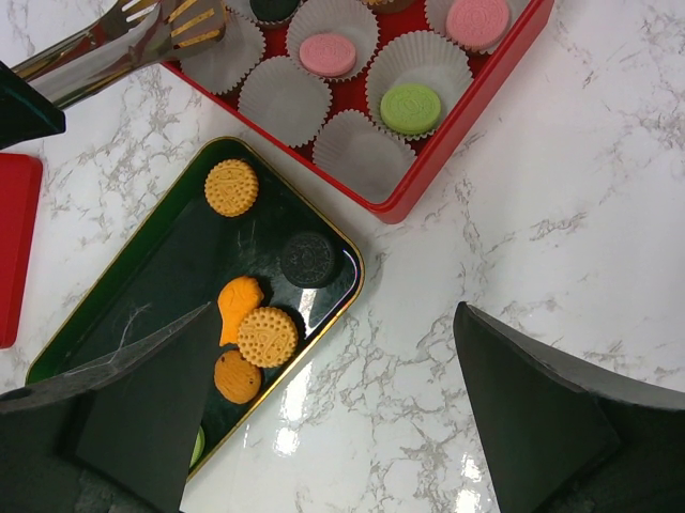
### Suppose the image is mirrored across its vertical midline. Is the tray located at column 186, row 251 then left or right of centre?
right

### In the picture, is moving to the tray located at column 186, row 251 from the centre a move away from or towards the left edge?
towards

